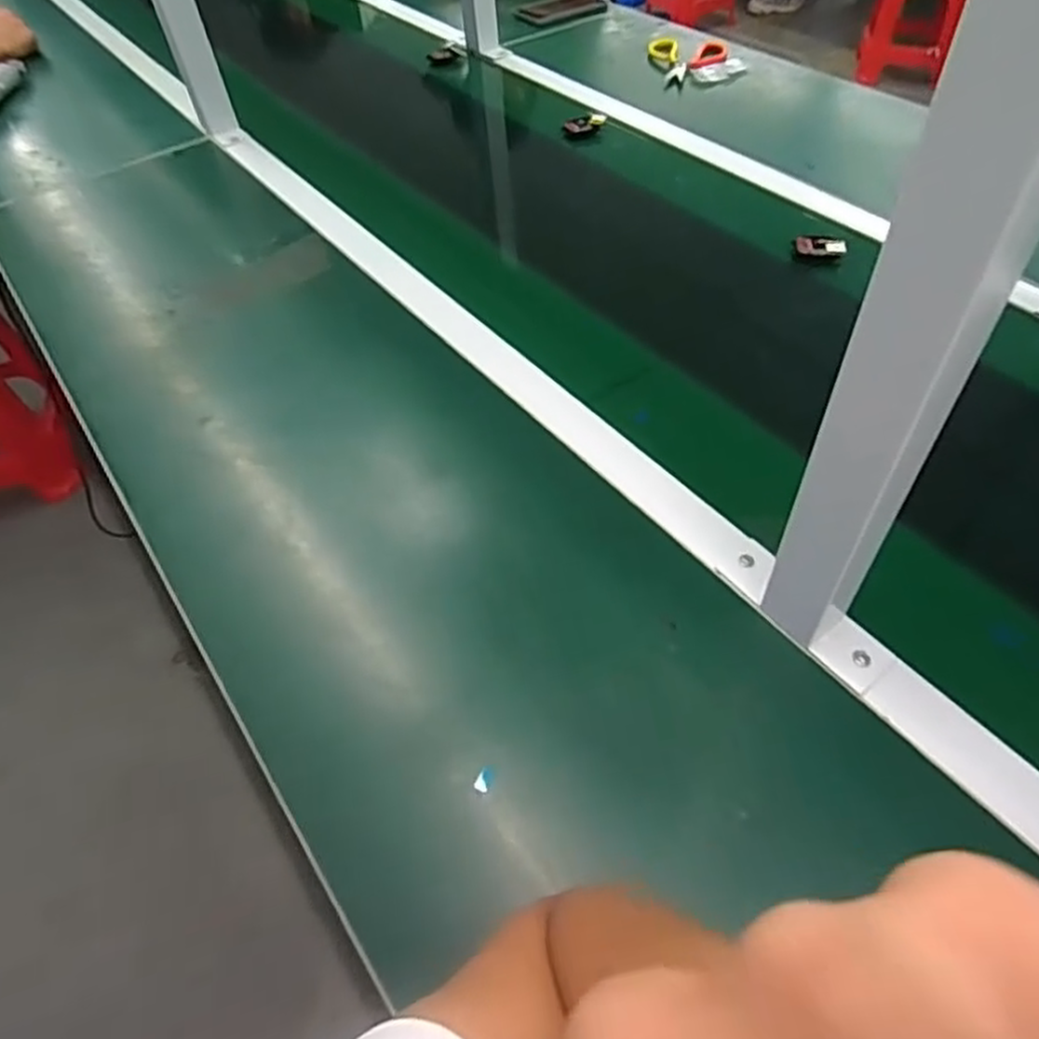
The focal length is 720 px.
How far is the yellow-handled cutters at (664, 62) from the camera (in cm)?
110.6
